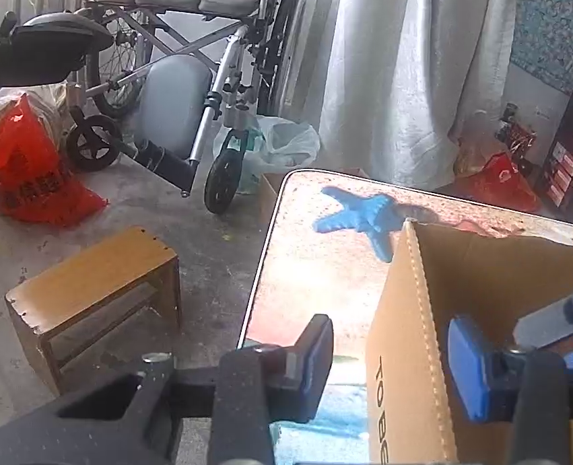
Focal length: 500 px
How far back from the lens is the surface at column 225, row 326? Give it in millimetres. Roughly is fine.
Answer:
994
How far back from the lens is the surface at column 568, row 131? Give it in millimetres. Roughly is fine.
Answer:
1523
How far back from the lens is the surface at column 93, row 161? Give it in millimetres. Roughly is fine.
Answer:
1370
How far back from the lens is the surface at column 436, row 15? Give it in millimetres. Roughly is fine.
Answer:
1131
